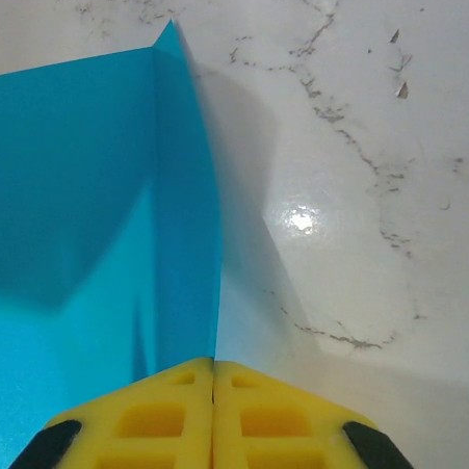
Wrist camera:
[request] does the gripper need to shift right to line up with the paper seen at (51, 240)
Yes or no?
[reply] No
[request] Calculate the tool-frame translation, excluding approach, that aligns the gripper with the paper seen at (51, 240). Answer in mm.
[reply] Left 42 mm, up 24 mm
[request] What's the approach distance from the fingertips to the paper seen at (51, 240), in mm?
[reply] Approx. 24 mm
